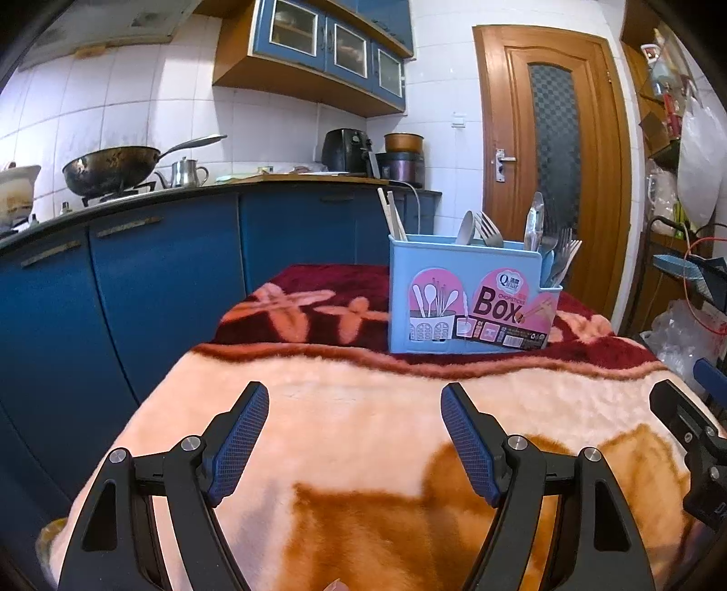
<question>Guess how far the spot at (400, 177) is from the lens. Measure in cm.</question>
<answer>136.6 cm</answer>
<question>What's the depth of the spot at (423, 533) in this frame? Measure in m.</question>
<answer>0.105 m</answer>
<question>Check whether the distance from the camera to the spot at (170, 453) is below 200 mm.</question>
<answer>yes</answer>
